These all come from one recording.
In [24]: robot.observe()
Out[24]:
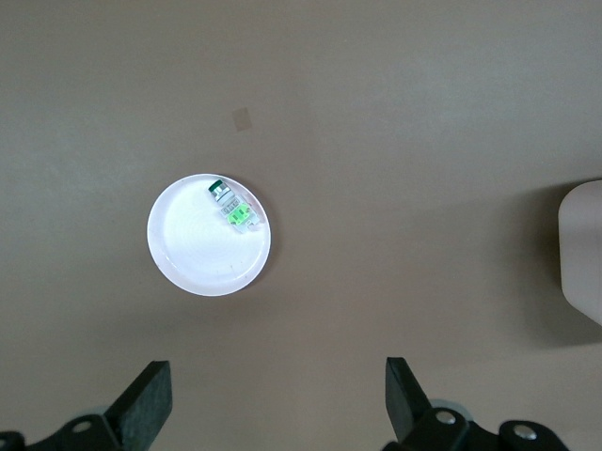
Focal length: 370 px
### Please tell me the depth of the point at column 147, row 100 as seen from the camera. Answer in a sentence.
The photo places the point at column 147, row 100 at a depth of 52.5 cm.

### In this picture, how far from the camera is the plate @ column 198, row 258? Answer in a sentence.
The depth of the plate @ column 198, row 258 is 56.1 cm.

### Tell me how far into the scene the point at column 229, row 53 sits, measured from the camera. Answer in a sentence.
The point at column 229, row 53 is at a depth of 51.0 cm.

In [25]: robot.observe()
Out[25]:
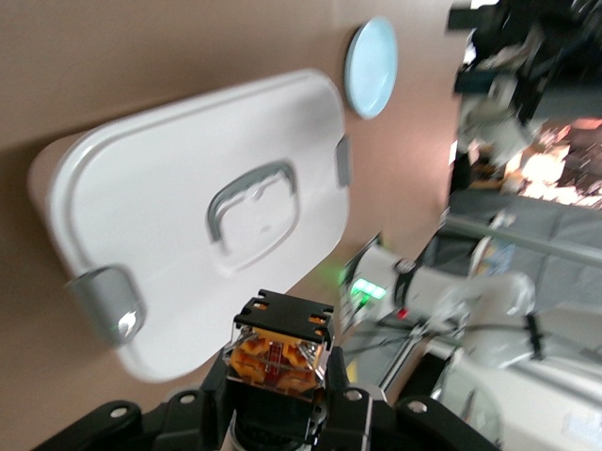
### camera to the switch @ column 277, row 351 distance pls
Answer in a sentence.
By my estimate, the switch @ column 277, row 351 is 12.6 cm from the camera.

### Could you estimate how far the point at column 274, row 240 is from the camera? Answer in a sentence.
The distance between the lens and the point at column 274, row 240 is 39.6 cm.

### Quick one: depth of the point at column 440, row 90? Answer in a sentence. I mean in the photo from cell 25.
The depth at the point at column 440, row 90 is 110.0 cm.

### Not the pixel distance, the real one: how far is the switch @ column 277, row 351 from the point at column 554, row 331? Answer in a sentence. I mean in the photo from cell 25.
Between the switch @ column 277, row 351 and the point at column 554, row 331, the distance is 77.8 cm.

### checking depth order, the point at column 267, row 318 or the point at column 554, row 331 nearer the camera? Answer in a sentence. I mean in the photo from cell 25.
Of the point at column 267, row 318 and the point at column 554, row 331, nearest the camera position is the point at column 267, row 318.

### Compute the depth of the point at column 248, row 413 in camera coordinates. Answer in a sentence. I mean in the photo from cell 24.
Measured from the camera, the point at column 248, row 413 is 60.5 cm away.

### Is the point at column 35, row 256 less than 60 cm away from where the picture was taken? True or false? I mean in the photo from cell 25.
true

